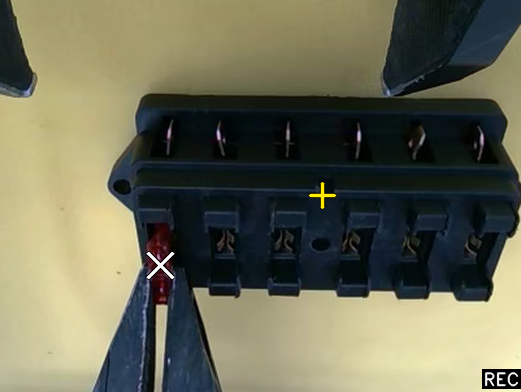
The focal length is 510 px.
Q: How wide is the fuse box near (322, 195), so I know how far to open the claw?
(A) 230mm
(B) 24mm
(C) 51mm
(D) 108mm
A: (C) 51mm
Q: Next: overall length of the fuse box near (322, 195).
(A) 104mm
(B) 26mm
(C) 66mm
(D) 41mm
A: (A) 104mm
